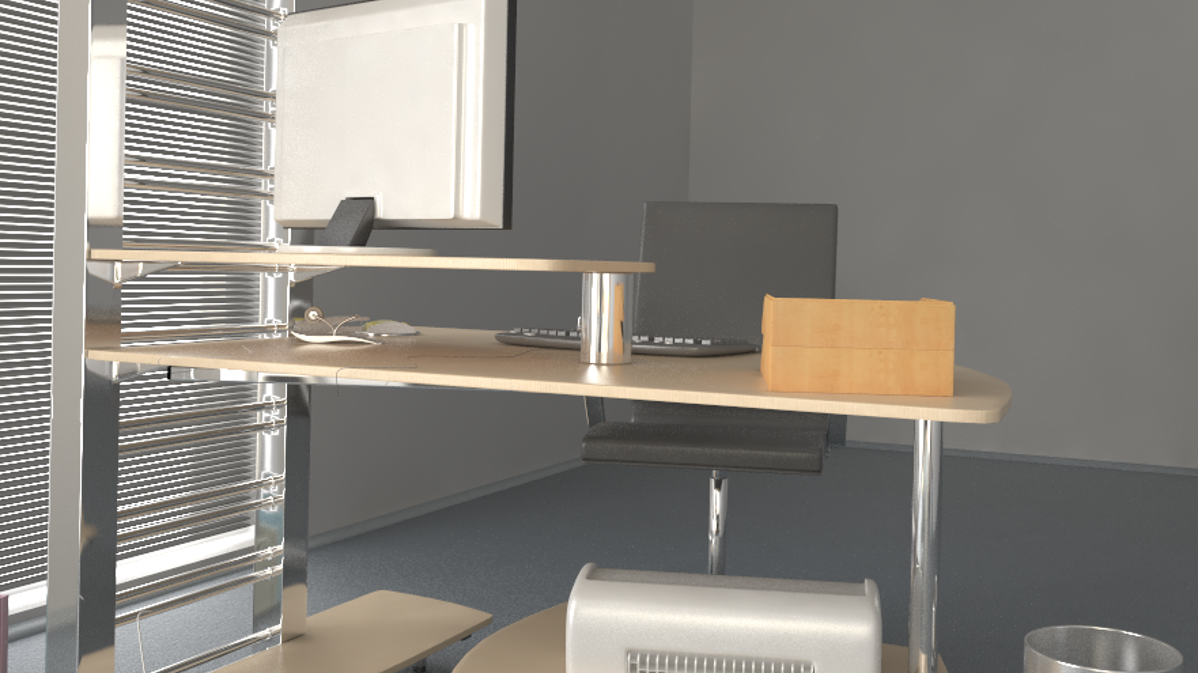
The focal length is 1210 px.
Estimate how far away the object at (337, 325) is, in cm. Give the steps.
Endpoints: (288, 332), (373, 335)
Real size ≈ 16.0 cm
Apparent size = √((373 − 288)² + (335 − 332)²) = 85 px
Distance = focal length × real size / apparent size = 1210 × 16.0 / 85 = 227.8 cm
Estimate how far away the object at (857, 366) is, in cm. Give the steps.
Endpoints: (761, 366), (953, 375)
Real size ≈ 26.2 cm
Apparent size = √((953 − 761)² + (375 − 366)²) = 192 px
Distance = focal length × real size / apparent size = 1210 × 26.2 / 192 = 165.1 cm
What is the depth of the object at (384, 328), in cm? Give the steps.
Endpoints: (357, 332), (419, 332)
Real size ≈ 12.7 cm
Apparent size = 419 − 357 = 62 px
Distance = focal length × real size / apparent size = 1210 × 12.7 / 62 = 247.9 cm
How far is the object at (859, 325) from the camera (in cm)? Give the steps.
Endpoints: (762, 320), (954, 325)
Real size ≈ 26.2 cm
Apparent size = √((954 − 762)² + (325 − 320)²) = 192 px
Distance = focal length × real size / apparent size = 1210 × 26.2 / 192 = 165.1 cm
